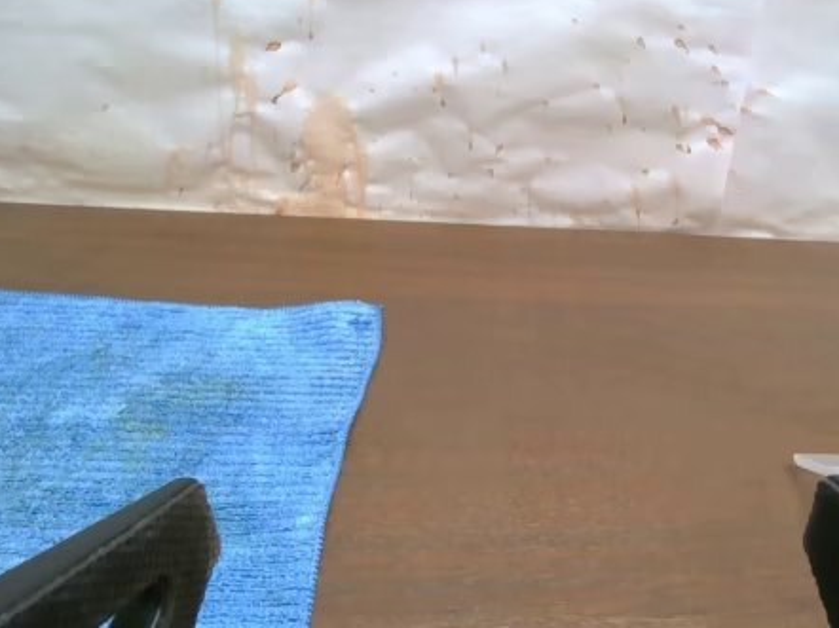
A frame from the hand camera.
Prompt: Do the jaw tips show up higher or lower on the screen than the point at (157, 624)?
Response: The jaw tips are higher in the photo.

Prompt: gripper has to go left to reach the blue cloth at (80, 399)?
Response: Yes.

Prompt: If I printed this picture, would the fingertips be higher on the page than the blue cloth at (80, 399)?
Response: No.

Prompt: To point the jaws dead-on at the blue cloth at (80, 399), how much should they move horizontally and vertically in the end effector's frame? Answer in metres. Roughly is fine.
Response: Go 0.26 metres left and 0.14 metres down.

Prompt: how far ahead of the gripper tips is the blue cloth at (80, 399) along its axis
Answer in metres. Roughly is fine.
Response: Roughly 0.21 metres ahead of the tips.

